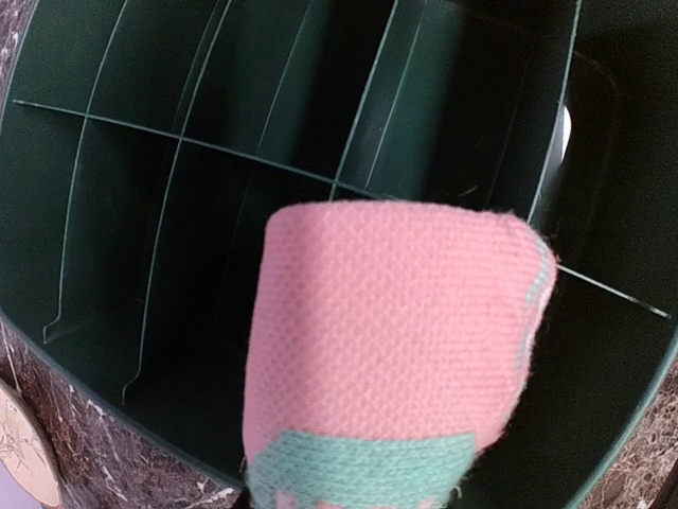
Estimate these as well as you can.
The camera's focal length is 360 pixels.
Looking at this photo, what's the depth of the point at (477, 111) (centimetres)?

I'd say 15.5 cm.

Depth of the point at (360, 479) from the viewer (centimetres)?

Maybe 4.8 cm.

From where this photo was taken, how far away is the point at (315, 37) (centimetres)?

Roughly 16.4 cm from the viewpoint.

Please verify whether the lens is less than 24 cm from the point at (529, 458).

Yes.

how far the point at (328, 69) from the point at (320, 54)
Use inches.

Around 0.4 in.

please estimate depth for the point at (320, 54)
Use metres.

Roughly 0.165 m.

